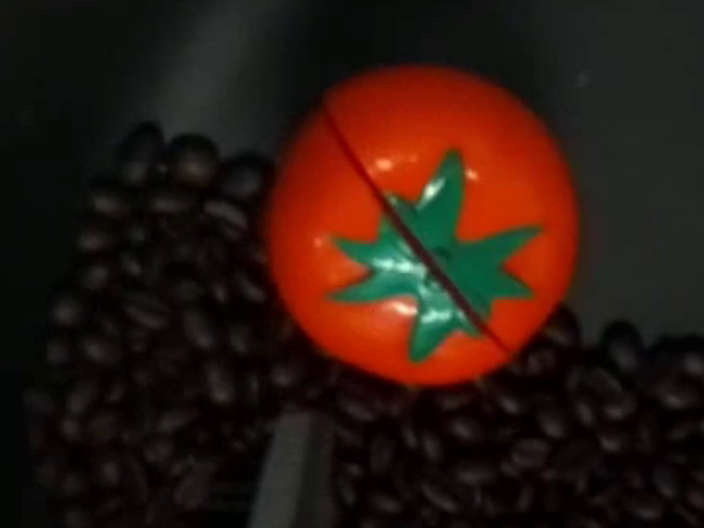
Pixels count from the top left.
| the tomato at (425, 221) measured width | 56 mm. |
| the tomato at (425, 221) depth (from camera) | 196 mm. |
